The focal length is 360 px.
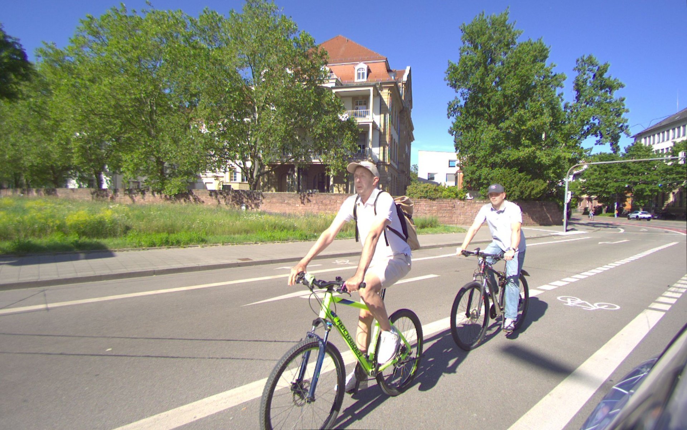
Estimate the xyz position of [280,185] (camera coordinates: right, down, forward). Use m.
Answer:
(-7.59, -3.22, 45.94)

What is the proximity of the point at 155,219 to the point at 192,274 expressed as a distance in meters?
5.46

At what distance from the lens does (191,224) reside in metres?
13.5

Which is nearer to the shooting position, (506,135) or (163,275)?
(163,275)

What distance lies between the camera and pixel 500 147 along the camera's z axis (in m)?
34.2

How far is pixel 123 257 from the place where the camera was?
9.09 m

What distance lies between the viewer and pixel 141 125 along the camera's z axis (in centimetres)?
3331

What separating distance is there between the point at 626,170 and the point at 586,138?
2212 inches

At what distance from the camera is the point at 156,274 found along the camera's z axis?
26.3 feet

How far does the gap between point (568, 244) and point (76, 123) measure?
37131 millimetres

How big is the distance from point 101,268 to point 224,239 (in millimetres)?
4666

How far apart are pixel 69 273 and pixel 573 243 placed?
63.3ft

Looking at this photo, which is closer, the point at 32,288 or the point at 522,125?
the point at 32,288

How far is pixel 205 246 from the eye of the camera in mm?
11429

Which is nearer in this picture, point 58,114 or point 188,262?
point 188,262

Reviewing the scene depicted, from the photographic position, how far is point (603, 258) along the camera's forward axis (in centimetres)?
1198

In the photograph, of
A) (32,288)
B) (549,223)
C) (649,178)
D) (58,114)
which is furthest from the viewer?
(649,178)

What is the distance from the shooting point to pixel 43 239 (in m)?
9.83

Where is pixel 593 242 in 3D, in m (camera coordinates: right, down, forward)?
(12.82, 1.54, 17.92)

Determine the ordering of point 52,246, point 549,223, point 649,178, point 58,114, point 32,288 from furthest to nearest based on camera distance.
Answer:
point 649,178 → point 549,223 → point 58,114 → point 52,246 → point 32,288

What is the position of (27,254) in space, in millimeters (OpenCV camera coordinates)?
(-7707, 1040, 8791)

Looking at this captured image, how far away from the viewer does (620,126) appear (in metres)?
29.1

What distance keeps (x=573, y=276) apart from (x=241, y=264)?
8.21m
